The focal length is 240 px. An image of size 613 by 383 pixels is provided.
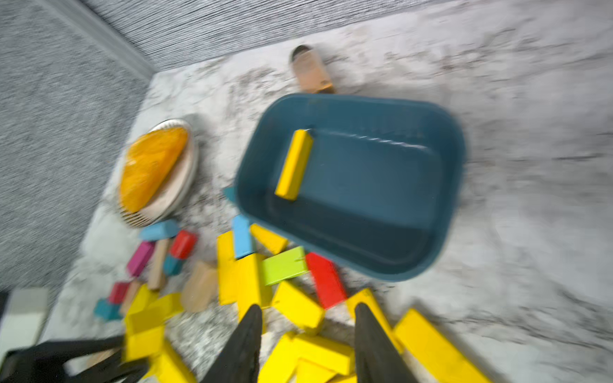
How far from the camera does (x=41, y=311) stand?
0.179 meters

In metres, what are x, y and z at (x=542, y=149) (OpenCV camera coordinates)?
(0.234, -0.038, 0.230)

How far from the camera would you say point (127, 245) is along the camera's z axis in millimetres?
480

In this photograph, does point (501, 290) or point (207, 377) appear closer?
point (207, 377)

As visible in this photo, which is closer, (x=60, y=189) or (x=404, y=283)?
(x=404, y=283)

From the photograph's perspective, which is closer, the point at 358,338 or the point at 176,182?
the point at 358,338

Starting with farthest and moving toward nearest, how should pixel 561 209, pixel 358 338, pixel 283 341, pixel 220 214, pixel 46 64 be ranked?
pixel 46 64
pixel 220 214
pixel 283 341
pixel 561 209
pixel 358 338

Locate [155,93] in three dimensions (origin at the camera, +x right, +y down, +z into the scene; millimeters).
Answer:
(-411, -249, 634)

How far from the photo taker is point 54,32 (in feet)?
1.727

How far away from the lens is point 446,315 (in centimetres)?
22.6

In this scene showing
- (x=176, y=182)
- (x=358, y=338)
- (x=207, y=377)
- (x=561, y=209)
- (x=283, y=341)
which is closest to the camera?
(x=207, y=377)

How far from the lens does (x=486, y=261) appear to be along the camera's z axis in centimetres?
22.5

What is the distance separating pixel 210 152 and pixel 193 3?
0.291 m

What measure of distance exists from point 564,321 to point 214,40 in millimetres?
691

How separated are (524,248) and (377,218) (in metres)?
0.133

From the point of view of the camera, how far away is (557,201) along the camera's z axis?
214mm

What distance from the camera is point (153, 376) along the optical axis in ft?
1.162

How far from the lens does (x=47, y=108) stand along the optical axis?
52.9cm

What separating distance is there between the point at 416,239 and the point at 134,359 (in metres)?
0.308

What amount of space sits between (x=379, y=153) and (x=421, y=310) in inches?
6.70

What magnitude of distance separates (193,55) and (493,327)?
29.23 inches

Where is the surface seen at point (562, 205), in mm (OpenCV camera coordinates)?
(232, 12, 212)

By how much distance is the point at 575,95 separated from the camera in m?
0.231
